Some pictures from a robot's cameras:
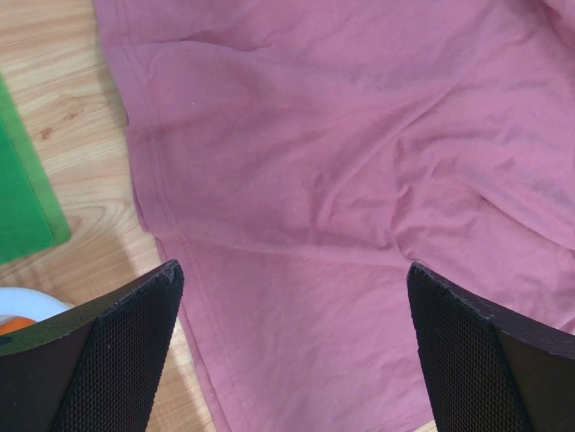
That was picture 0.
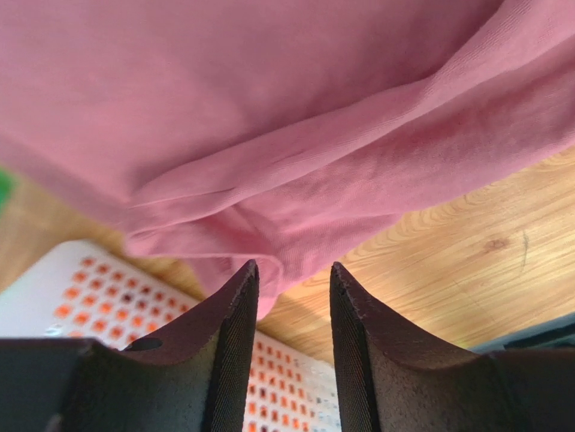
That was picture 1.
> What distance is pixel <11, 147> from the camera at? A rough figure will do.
Around 9 inches
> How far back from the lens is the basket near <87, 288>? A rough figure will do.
Around 9 inches
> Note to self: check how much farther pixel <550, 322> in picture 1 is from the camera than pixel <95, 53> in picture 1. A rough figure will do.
Around 5 inches
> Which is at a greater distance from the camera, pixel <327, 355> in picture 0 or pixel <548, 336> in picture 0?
Pixel <327, 355> in picture 0
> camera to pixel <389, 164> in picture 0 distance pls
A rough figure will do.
Around 13 inches
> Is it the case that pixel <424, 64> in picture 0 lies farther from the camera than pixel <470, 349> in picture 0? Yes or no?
Yes
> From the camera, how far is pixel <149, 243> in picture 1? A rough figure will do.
Around 8 inches
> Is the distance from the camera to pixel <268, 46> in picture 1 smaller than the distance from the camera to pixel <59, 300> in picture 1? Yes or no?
Yes
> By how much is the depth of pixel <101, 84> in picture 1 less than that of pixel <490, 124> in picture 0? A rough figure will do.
7 inches
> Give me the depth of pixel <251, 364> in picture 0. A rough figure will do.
Around 13 inches
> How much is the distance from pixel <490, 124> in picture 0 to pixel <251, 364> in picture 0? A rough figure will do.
Around 12 inches
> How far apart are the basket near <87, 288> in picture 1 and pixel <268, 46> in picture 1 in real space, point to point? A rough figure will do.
Around 7 inches
